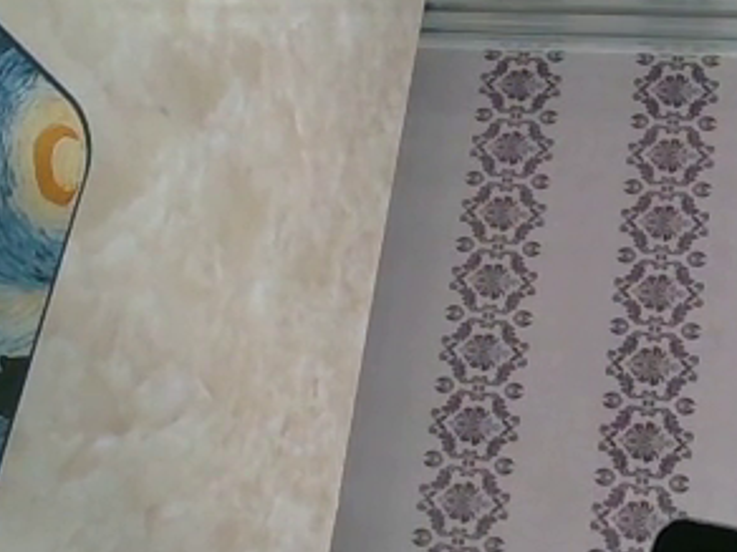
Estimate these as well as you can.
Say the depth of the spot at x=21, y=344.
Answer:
I'd say 24.5 centimeters.
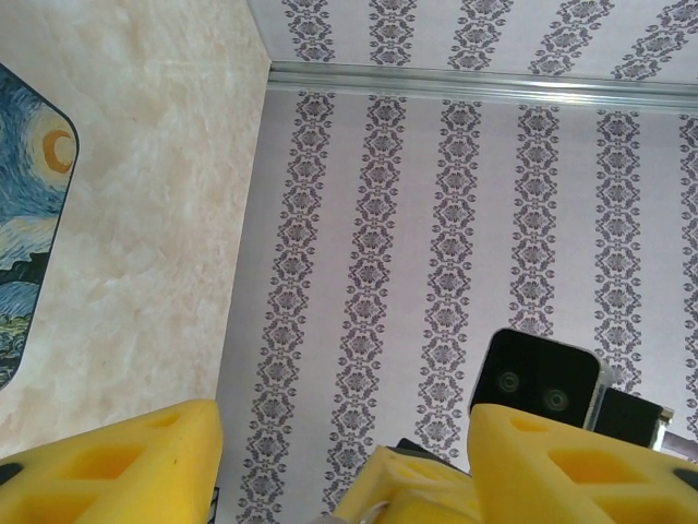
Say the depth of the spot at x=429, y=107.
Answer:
I'd say 77.8 centimeters.
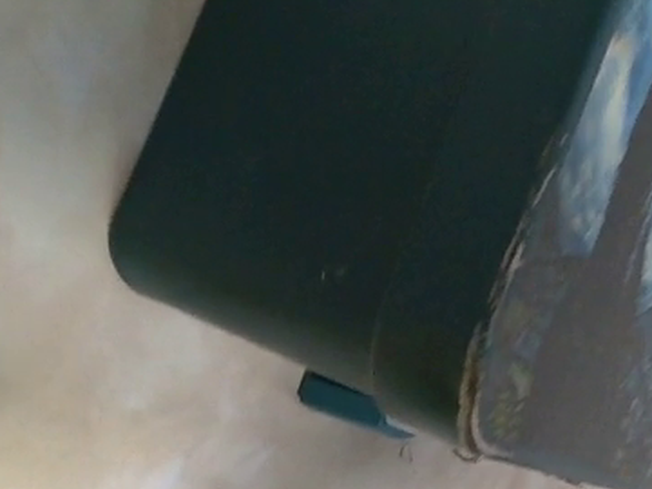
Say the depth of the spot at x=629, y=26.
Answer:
I'd say 9.2 centimeters.
